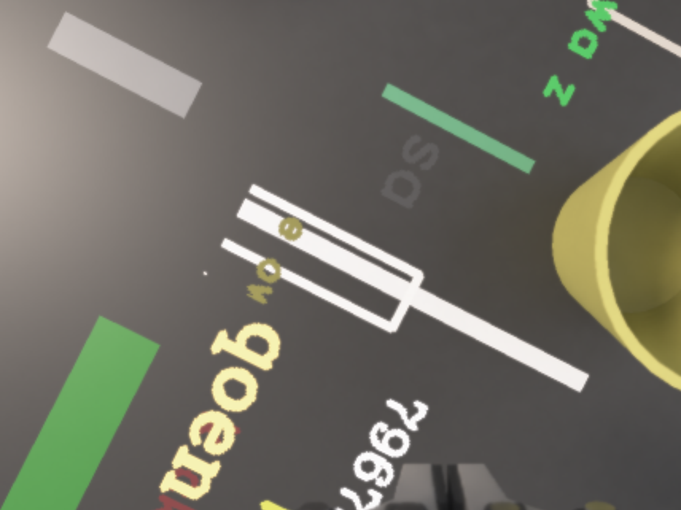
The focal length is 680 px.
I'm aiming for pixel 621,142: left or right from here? Right
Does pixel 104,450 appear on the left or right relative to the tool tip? Left
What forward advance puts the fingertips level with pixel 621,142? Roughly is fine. Approx. 117 millimeters
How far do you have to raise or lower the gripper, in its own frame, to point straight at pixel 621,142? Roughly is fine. Up by 80 millimeters
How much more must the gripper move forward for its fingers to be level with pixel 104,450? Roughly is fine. Approx. 102 millimeters
